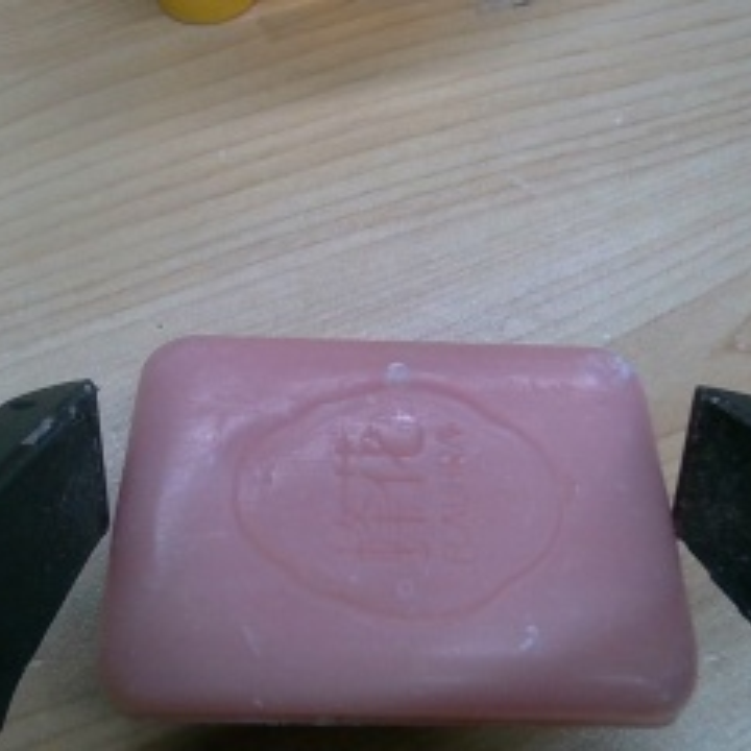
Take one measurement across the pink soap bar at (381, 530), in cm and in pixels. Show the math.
True size: about 6.3 cm
Edge pixels: (114, 530), (671, 530)
Apparent size = 671 - 114 = 557 px
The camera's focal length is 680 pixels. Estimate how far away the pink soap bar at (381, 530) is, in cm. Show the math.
Distance from the camera = focal length * true size / apparent size = 680 * 6.3 / 557 = 7.7 cm
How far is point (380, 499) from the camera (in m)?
0.076
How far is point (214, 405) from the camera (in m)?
0.079
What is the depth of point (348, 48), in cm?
17.1
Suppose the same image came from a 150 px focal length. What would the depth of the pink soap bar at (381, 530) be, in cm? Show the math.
Distance from the camera = focal length * true size / apparent size = 150 * 6.3 / 557 = 1.7 cm
